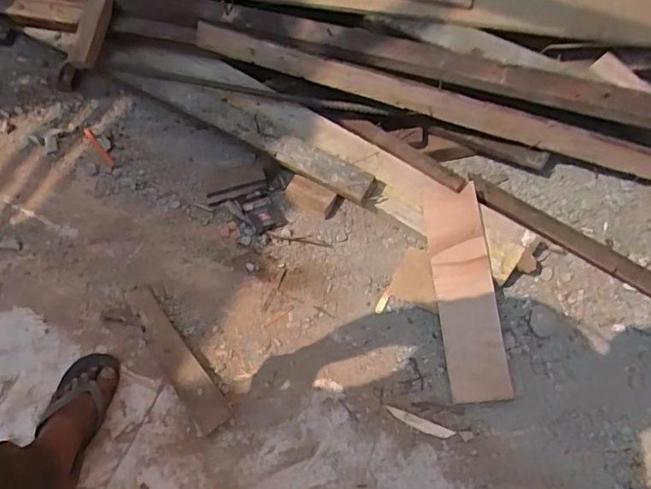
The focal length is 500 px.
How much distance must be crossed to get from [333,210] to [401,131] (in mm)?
232

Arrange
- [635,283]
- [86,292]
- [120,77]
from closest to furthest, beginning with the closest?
[635,283], [86,292], [120,77]

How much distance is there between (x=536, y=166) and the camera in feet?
3.311

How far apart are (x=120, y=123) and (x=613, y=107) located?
1.067m

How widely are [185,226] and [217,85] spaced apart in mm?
313

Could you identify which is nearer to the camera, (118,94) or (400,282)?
(400,282)

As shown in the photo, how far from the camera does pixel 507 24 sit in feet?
3.240

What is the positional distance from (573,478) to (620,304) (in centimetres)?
32.2

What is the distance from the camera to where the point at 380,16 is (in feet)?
3.437

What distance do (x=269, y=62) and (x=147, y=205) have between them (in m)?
0.416

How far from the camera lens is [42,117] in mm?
1225

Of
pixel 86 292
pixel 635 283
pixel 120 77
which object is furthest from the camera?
pixel 120 77

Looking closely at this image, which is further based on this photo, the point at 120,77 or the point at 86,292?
the point at 120,77

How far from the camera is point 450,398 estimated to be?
2.910 feet

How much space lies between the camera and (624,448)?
0.828 meters

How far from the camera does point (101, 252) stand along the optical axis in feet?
3.508

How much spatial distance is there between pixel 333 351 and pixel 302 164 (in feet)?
1.266

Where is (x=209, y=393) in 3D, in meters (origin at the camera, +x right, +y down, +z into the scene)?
(-0.208, 0.268, 0.903)

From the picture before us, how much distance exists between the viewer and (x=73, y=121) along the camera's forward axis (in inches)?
48.39

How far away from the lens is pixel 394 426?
0.877 meters

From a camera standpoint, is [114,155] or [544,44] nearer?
[544,44]

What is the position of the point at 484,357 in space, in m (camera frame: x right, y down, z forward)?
(0.279, 0.198, 0.880)

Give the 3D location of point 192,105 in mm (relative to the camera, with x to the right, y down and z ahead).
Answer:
(-290, -303, 1099)
